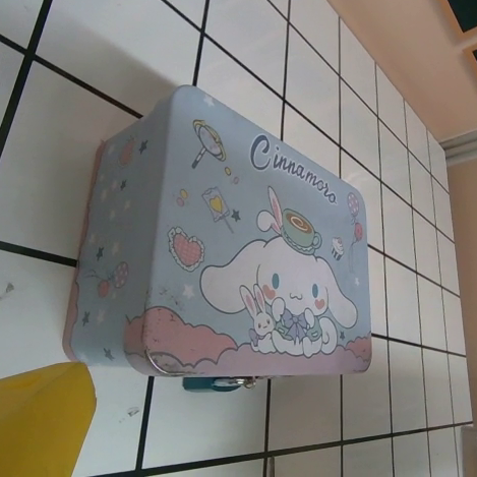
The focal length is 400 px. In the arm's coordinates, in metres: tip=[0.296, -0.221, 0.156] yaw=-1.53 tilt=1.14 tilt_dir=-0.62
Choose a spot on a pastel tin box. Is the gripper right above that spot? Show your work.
Pastel tin box: at (222, 267)
Going straight down, the gripper lands at: (29, 378)
Gap right in the image ≈ 0.041 m
Gap up in the image ≈ 0.047 m
Image right, in the arm's axes = (cos(yaw), sin(yaw)) = (cos(-1.53), sin(-1.53)) = (0.041, -0.999)
Image up, in the arm's axes = (-sin(yaw), cos(yaw)) = (0.999, 0.041)
Move = gap right × image right + gap up × image up = 0.041 × (0.041, -0.999) + 0.047 × (0.999, 0.041) = (0.049, -0.039) m
Target = tip + move = (0.296, -0.221) + (0.049, -0.039) = (0.345, -0.260) m
Distance to move = √(0.049² + (-0.039)²) = 0.063 m
Lined up (within 0.02 m)? 0.063 ≥ 0.02, so no
